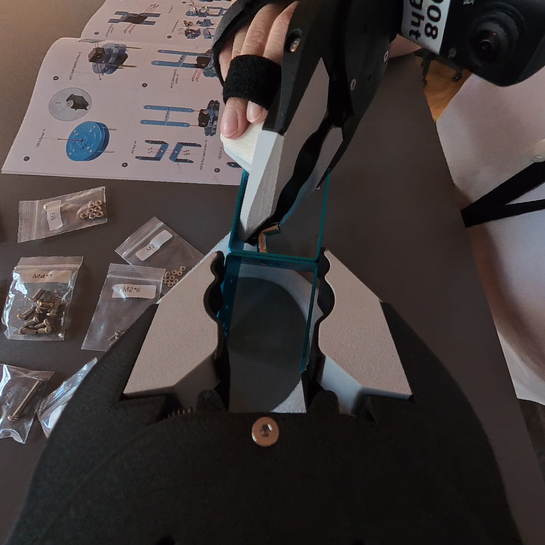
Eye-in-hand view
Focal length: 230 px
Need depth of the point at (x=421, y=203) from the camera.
202 mm
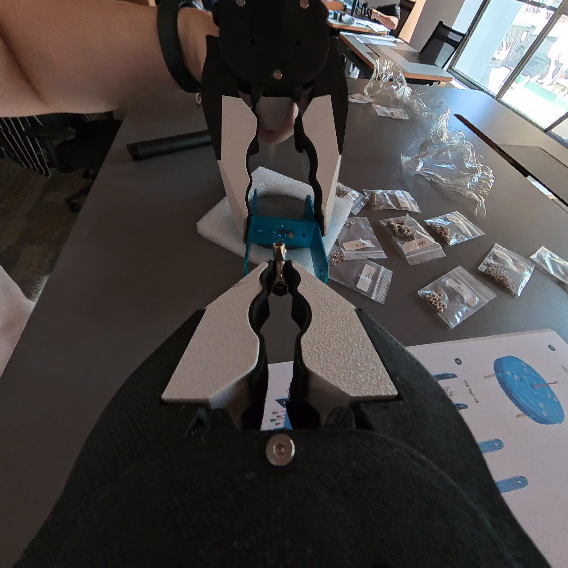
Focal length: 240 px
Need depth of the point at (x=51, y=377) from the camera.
146 mm
